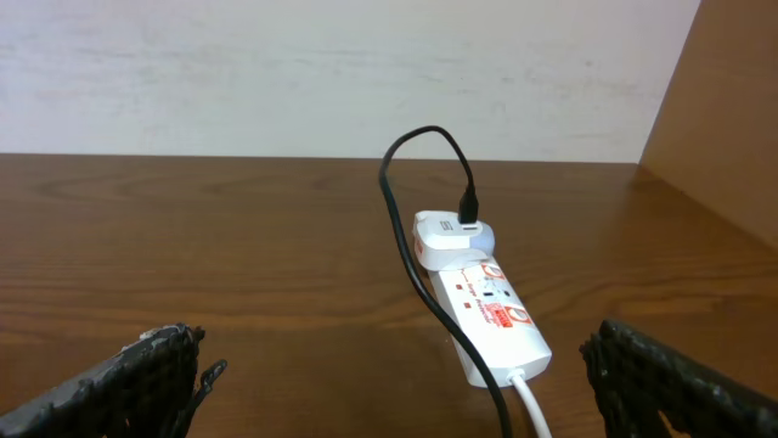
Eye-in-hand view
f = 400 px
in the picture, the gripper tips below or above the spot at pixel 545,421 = above
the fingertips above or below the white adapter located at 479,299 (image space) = below
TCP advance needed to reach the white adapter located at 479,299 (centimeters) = 19.8
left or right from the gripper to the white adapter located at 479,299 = right
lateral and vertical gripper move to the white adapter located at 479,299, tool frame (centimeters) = right 7.7, down 12.8
